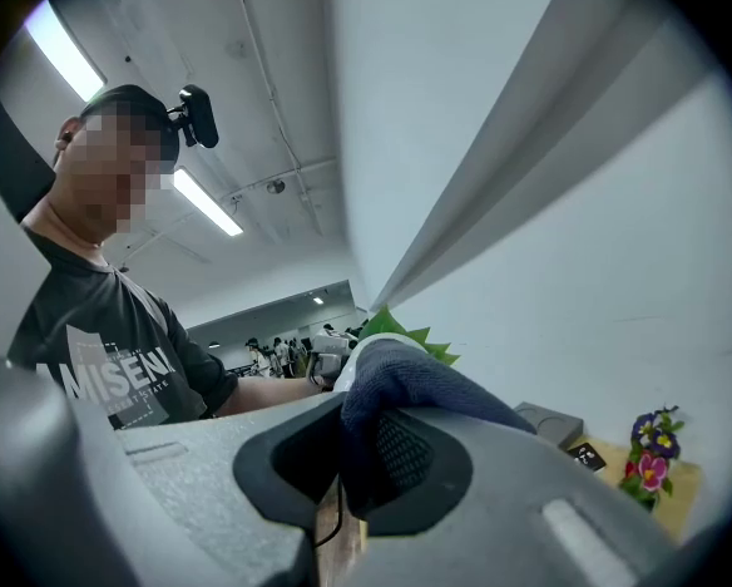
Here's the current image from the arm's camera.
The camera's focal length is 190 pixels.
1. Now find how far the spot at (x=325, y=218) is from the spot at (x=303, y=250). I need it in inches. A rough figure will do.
29 in
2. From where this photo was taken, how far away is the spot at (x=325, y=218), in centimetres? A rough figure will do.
297 cm
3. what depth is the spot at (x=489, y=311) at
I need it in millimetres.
626 mm
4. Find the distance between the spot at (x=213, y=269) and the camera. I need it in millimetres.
3179 mm
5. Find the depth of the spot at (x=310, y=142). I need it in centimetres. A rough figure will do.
162 cm
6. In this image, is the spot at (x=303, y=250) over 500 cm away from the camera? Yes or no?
No
